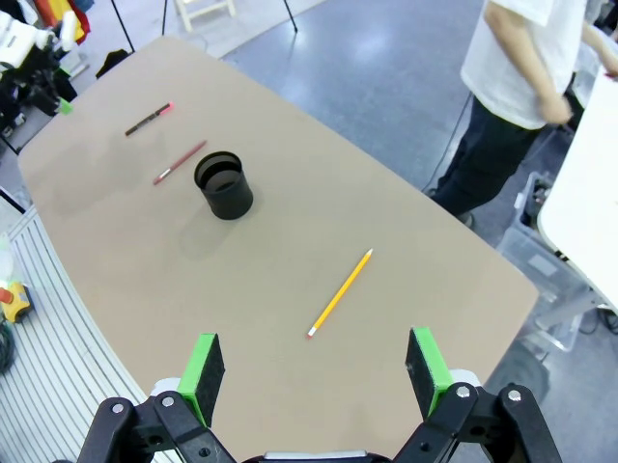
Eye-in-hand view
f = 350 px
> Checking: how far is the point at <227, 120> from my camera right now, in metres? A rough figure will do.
That's 0.72 m.
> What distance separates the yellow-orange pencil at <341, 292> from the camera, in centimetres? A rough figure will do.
Estimated at 56 cm.
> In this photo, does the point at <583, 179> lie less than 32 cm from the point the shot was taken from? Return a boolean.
false
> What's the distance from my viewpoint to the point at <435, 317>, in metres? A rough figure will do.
The camera is 0.54 m from the point at <435, 317>.
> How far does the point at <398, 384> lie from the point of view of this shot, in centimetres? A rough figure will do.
The point at <398, 384> sits about 50 cm away.
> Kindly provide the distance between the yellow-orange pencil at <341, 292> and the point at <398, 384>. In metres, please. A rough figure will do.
About 0.17 m.
